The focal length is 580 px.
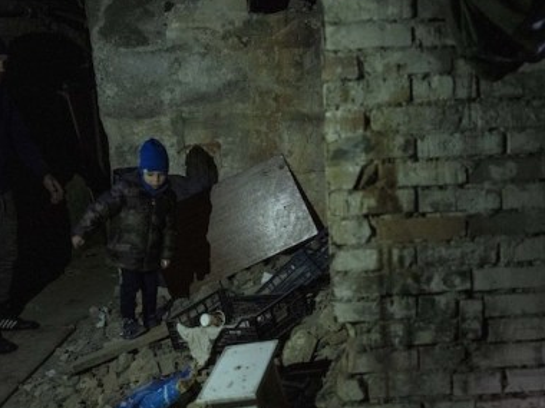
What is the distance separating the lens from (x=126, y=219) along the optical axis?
5.01m

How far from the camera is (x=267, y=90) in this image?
533 centimetres

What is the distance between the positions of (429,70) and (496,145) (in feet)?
1.35

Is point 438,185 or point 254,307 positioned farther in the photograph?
point 254,307

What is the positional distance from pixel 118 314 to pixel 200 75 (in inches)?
92.3

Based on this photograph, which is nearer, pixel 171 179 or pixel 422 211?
pixel 422 211

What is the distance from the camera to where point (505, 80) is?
2194mm

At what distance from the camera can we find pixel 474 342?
2.40m

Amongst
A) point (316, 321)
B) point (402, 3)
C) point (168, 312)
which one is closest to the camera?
point (402, 3)

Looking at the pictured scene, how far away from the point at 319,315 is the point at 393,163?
7.00ft

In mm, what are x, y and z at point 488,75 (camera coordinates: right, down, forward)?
(850, -510, 2158)

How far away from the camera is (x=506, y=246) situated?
2.30 meters

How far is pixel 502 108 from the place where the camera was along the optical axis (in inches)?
87.2

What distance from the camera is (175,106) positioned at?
17.9 ft

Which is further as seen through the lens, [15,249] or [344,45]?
[15,249]

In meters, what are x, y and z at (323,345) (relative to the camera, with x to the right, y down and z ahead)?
(0.36, 0.97, 3.98)

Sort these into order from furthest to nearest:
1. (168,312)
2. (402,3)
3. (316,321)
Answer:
1. (168,312)
2. (316,321)
3. (402,3)

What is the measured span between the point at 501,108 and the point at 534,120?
15 centimetres

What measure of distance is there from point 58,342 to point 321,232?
249cm

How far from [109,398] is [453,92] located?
128 inches

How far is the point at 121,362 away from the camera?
461 centimetres

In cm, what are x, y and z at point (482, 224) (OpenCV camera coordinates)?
(88, 8, 230)

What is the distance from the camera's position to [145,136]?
5546 mm
